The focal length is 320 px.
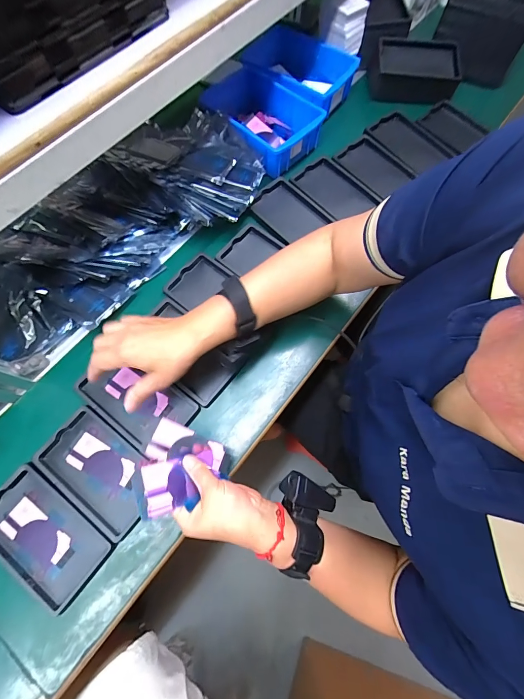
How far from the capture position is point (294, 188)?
0.58 m

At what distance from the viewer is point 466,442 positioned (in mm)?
223

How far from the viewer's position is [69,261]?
0.48 m

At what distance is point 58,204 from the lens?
48.3cm

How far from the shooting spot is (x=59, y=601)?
0.38 meters

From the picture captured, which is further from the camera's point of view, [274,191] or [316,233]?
[274,191]

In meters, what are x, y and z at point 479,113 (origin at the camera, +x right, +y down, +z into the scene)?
(0.451, -0.489, 0.674)

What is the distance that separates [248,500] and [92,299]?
363 millimetres

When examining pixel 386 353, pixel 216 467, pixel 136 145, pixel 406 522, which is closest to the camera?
pixel 406 522

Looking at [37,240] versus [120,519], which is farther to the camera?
[37,240]

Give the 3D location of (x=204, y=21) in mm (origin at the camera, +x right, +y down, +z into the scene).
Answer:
(-68, -390, 387)

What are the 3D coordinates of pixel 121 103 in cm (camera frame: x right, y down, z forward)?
(-15.6, -27.5, 36.3)

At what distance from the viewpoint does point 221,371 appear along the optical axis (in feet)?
1.52

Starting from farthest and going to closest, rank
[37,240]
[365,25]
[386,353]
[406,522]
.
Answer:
[365,25] > [37,240] > [386,353] > [406,522]

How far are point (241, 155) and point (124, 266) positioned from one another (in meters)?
0.27

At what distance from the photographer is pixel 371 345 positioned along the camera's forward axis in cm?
36.2

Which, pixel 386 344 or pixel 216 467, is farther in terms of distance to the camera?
pixel 216 467

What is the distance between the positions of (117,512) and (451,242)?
0.47 metres

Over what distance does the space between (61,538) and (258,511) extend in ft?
0.85

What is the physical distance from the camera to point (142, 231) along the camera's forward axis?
513 millimetres

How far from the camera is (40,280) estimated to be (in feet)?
1.58

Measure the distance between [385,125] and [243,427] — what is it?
638 millimetres

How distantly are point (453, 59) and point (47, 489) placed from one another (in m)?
1.00
